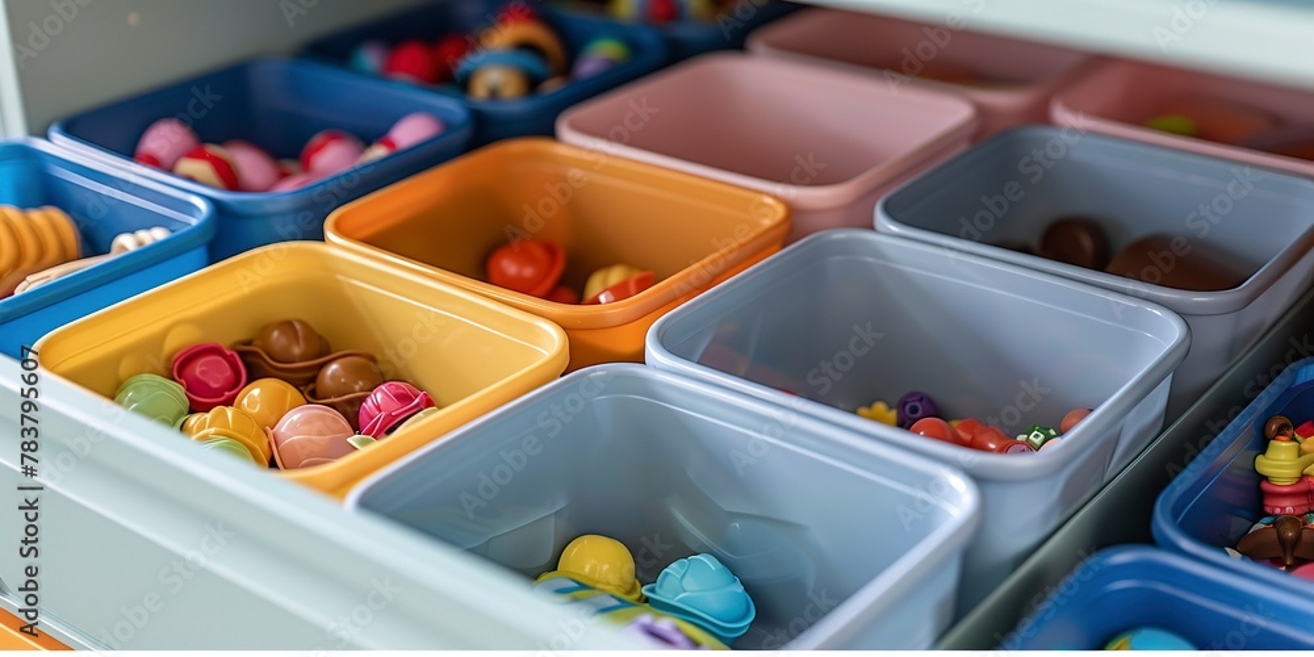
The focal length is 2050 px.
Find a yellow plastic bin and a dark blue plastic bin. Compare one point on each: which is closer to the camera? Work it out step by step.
Yellow plastic bin: pixel (340, 313), depth ≈ 74.7 cm
Dark blue plastic bin: pixel (279, 129), depth ≈ 91.1 cm
Compare the depths: 74.7 < 91.1
Answer: yellow plastic bin
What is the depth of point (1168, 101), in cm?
92.7
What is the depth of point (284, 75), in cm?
90.0
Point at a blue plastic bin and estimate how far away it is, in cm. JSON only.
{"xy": [699, 496], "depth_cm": 67.2}
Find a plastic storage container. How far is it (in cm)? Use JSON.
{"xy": [950, 356], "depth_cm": 75.6}
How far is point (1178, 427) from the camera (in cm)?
68.8
